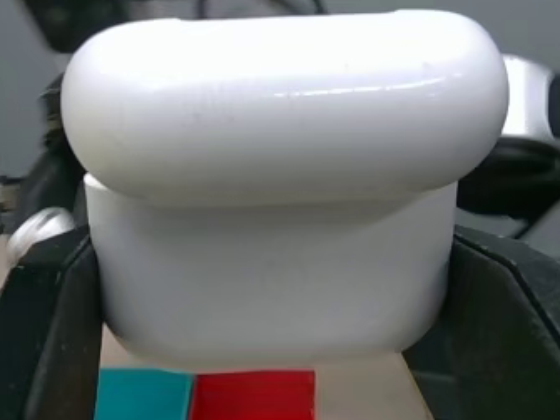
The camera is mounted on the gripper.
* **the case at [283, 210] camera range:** 86 mm.
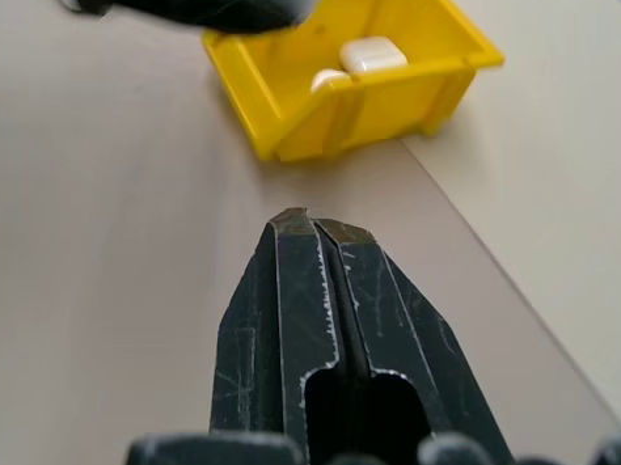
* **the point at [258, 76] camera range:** 325 mm.
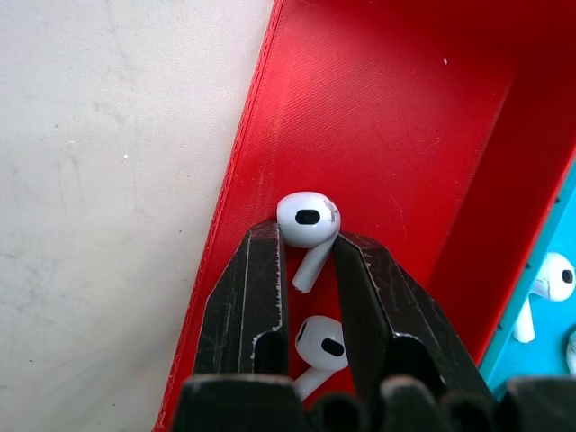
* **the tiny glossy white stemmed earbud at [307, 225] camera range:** 91 mm.
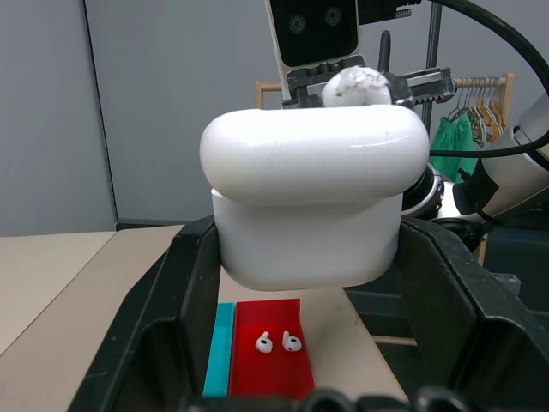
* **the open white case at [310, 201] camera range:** 78 mm.
